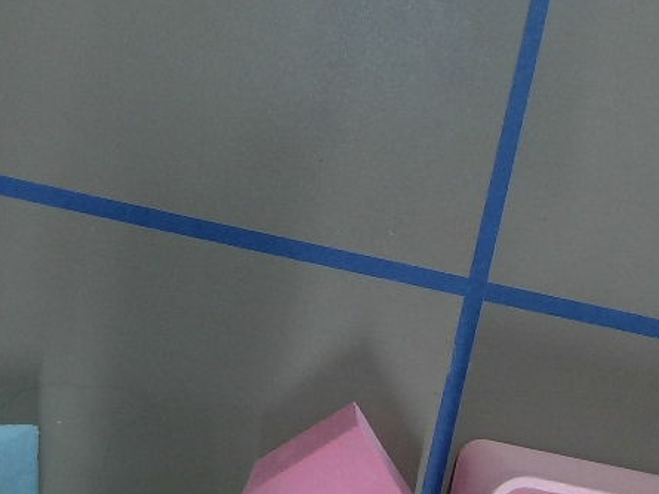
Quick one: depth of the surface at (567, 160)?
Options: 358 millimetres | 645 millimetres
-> 358 millimetres
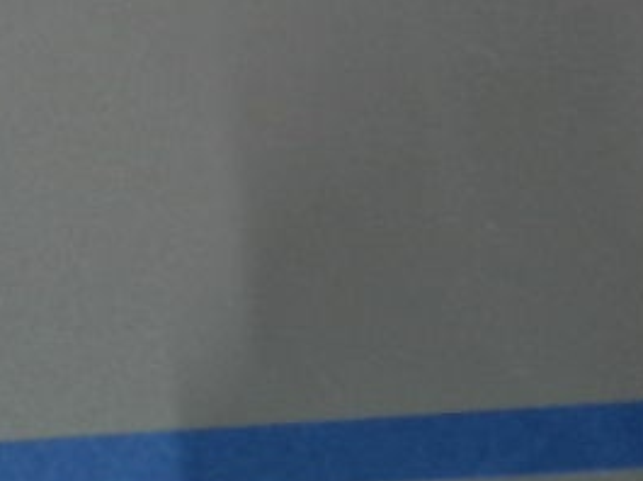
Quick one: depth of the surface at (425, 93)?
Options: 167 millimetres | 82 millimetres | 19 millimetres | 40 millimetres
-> 167 millimetres
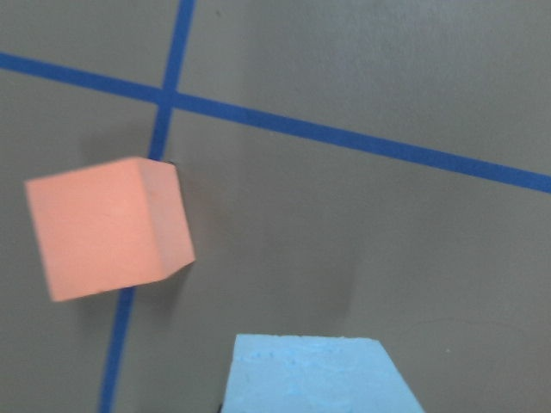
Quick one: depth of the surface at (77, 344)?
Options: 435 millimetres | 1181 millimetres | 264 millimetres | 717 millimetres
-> 264 millimetres
